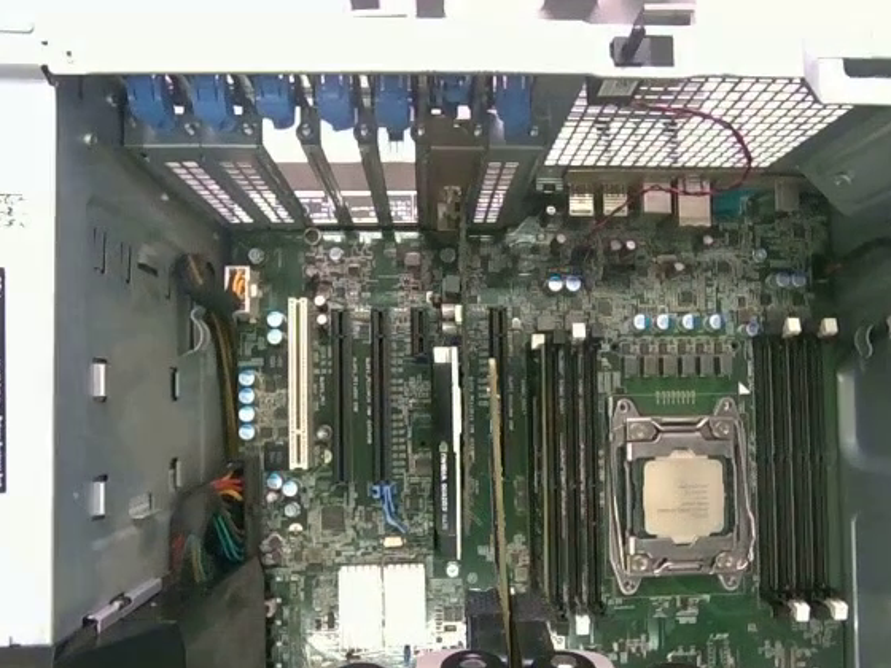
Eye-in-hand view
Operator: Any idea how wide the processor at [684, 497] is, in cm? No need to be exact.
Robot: 4 centimeters.
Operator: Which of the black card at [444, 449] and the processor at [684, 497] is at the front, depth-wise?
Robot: The black card.
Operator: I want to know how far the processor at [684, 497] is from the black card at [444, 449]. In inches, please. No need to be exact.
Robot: 6 inches.
